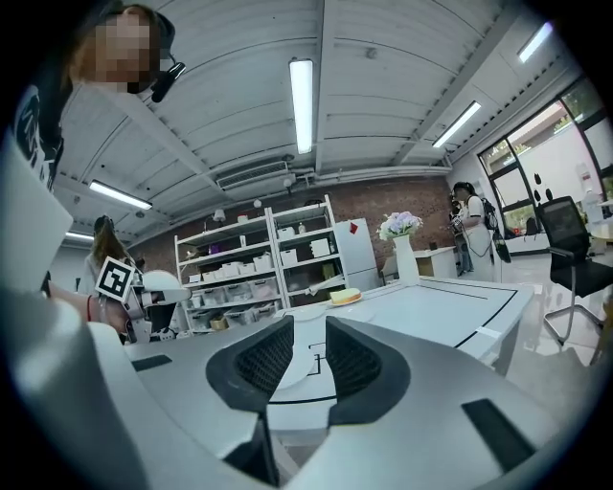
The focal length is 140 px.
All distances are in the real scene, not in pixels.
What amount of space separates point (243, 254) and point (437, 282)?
9.026 feet

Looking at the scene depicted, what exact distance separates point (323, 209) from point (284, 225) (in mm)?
868

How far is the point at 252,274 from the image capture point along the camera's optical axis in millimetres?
2178

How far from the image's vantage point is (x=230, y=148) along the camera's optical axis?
1.81 metres

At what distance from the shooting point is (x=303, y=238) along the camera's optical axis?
7.986 ft

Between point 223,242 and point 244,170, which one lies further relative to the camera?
point 223,242

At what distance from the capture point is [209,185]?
97.35 inches

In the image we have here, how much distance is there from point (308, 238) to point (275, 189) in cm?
126.9

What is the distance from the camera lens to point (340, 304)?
0.58 m

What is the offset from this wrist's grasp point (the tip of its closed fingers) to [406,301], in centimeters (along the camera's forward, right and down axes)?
(33.2, 35.3, 14.2)

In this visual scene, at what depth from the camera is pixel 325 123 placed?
1582 millimetres

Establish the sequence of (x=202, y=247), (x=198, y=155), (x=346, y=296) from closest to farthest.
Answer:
(x=346, y=296), (x=198, y=155), (x=202, y=247)

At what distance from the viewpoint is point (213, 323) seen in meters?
2.02

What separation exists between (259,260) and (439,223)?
422.1cm

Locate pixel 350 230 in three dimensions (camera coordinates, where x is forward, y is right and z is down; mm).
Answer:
(2245, 653, -272)

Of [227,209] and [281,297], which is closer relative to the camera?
[281,297]

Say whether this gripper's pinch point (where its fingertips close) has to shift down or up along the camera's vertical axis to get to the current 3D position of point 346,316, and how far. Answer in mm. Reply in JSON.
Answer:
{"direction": "down", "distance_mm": 190}

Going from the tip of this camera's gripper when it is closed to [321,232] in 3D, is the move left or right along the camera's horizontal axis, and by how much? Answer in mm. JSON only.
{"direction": "right", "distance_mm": 197}

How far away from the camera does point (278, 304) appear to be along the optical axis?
2116 millimetres

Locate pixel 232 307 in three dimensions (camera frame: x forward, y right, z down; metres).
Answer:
(2.285, -1.369, 1.080)

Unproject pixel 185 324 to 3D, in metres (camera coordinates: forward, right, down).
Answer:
(2.211, -2.548, 1.604)

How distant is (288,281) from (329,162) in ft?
8.15

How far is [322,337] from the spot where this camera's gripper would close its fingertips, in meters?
0.33

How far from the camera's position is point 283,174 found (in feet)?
7.89

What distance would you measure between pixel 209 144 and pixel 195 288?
103.59 inches

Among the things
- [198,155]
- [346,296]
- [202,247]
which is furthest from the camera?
[202,247]

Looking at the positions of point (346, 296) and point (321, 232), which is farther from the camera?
point (321, 232)
